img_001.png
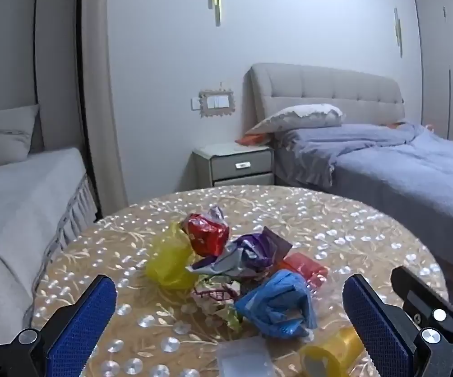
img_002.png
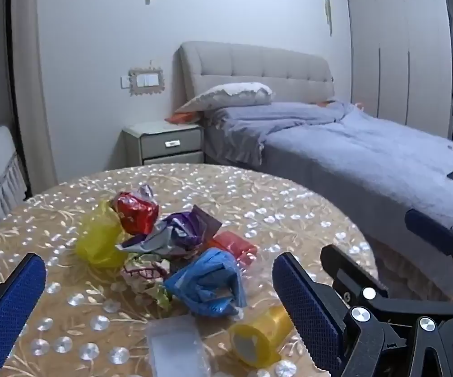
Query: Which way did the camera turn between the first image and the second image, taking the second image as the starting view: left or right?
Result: Left
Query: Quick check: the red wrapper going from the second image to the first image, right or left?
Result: Right
